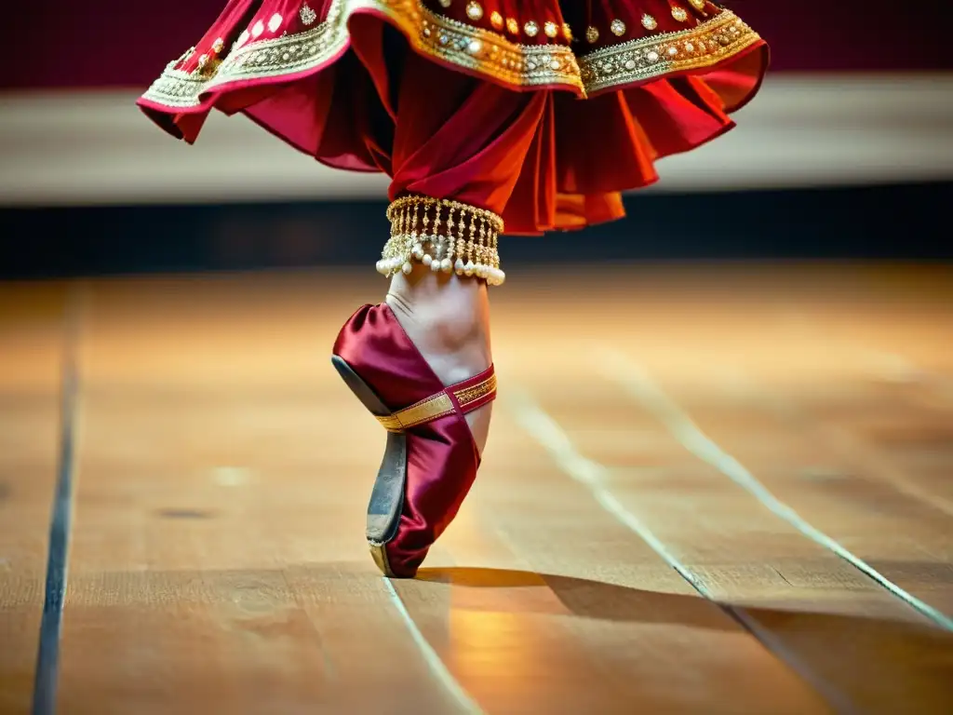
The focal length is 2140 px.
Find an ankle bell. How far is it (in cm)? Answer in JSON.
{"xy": [442, 238], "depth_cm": 159.3}
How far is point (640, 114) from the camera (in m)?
1.776
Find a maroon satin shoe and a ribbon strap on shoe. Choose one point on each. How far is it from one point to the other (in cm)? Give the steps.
Maroon satin shoe: at (410, 436), depth ≈ 164.2 cm
Ribbon strap on shoe: at (444, 402), depth ≈ 161.9 cm
Gap in the image plane ≈ 3.7 cm
Depth gap = 164.2 − 161.9 = 2.3 cm
Straight-line distance = √(gap in the image plane² + depth gap²) = √(3.7² + 2.3²) = 4.4 cm
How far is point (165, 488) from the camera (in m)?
1.964
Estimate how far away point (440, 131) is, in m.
1.573
